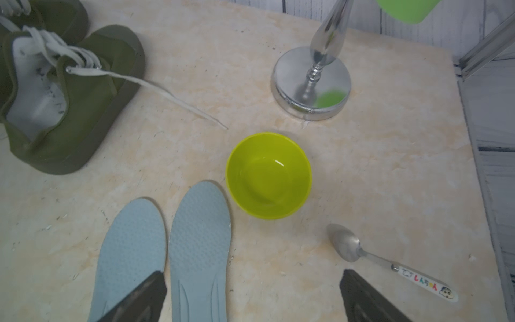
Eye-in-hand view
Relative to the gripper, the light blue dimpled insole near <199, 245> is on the left.
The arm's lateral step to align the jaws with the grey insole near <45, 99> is 28 centimeters to the left.
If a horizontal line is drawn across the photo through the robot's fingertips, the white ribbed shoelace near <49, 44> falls above it.
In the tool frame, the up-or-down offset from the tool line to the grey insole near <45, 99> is 6 centimeters up.
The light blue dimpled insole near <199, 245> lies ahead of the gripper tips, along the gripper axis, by 11 centimeters.
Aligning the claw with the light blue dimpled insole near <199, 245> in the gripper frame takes 8 centimeters to the left and 11 centimeters down.
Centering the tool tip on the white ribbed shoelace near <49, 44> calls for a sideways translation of 27 centimeters to the left.
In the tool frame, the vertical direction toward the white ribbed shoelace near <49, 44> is up.
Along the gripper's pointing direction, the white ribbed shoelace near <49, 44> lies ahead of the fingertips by 21 centimeters.
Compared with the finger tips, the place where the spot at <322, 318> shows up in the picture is lower.
